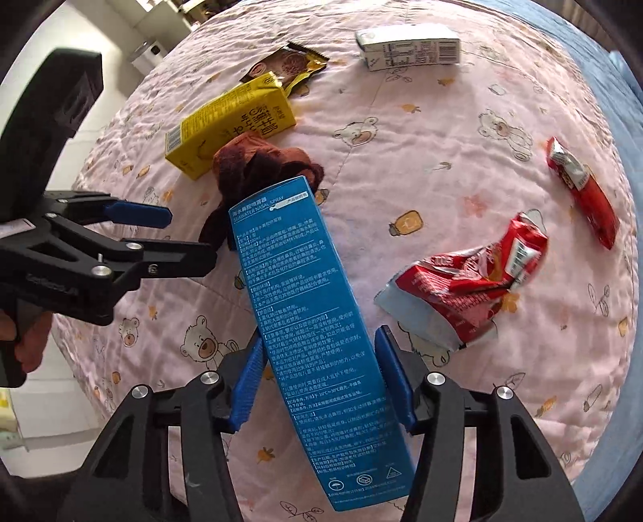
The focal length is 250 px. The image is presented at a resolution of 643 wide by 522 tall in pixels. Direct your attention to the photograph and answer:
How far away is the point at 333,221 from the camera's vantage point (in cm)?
17.1

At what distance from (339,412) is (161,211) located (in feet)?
0.631

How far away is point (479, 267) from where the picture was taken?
0.110m

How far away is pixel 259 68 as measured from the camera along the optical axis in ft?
0.677

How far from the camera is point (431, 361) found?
13.3 centimetres

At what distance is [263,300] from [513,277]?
11.3 centimetres

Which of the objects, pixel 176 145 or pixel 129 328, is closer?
pixel 176 145

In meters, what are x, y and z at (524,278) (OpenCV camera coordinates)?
(0.090, 0.004, 0.081)

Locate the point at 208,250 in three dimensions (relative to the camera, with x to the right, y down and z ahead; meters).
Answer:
(-0.058, -0.010, 0.119)

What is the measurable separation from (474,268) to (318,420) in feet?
0.353

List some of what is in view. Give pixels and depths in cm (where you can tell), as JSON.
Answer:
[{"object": "white carton", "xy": [410, 52]}, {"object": "red stick pack", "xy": [583, 193]}, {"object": "yellow carton", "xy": [229, 125], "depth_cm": 17.4}, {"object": "brown wrapper", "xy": [289, 64], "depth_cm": 21.1}, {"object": "crumpled red wrapper", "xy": [470, 281], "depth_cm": 9.7}, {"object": "blue box", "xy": [310, 321], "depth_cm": 10.3}]

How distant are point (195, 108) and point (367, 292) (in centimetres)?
32.4

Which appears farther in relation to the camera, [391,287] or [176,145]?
[176,145]

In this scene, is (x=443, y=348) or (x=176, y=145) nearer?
(x=443, y=348)

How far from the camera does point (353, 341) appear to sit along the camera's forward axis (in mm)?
98

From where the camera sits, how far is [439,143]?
160mm

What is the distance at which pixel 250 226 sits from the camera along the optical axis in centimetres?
11.8

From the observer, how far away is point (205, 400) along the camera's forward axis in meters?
0.063
